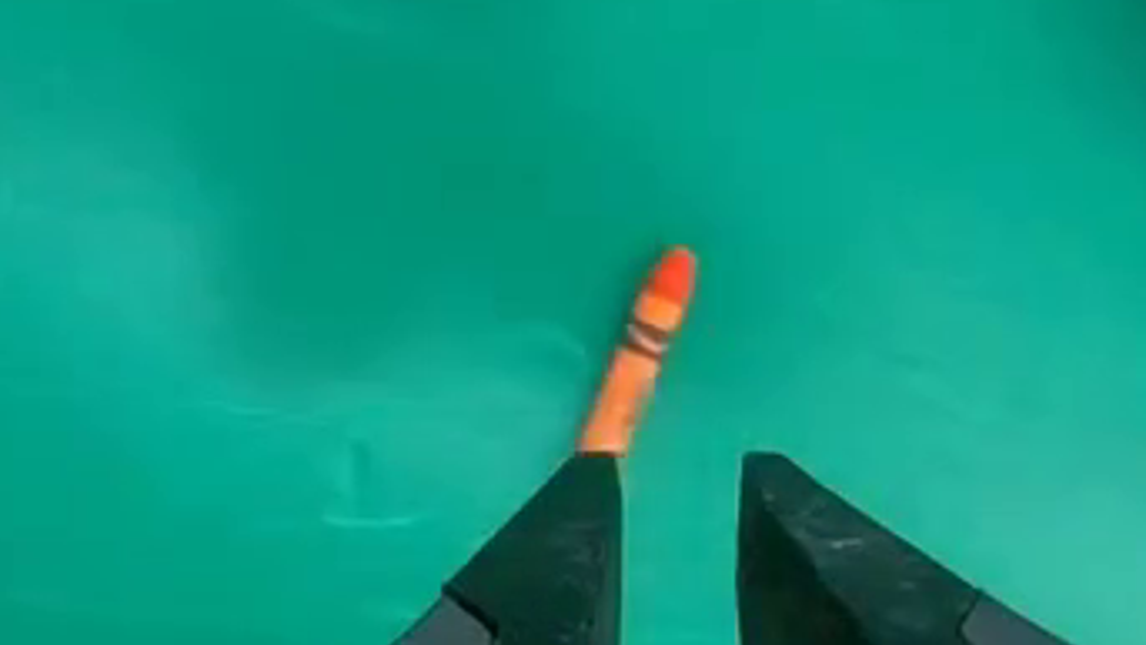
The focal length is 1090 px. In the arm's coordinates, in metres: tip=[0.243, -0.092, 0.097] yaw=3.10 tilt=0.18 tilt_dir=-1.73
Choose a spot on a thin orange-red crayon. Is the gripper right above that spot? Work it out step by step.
Thin orange-red crayon: pixel (663, 299)
Going straight down, the gripper lands at: (639, 334)
Gap right in the image ≈ 0.005 m
Gap up in the image ≈ 0.007 m
Image right, in the arm's axes = (cos(yaw), sin(yaw)) = (cos(3.10), sin(3.10)) = (-0.999, 0.042)
Image up, in the arm's axes = (-sin(yaw), cos(yaw)) = (-0.042, -0.999)
Move = gap right × image right + gap up × image up = 0.005 × (-0.999, 0.042) + 0.007 × (-0.042, -0.999) = (-0.005, -0.007) m
Goal = tip + move = (0.243, -0.092) + (-0.005, -0.007) = (0.238, -0.099) m
Length of the move = √((-0.005)² + (-0.007)²) = 0.009 m
Lined up (within 0.02 m)? 0.009 < 0.02, so yes
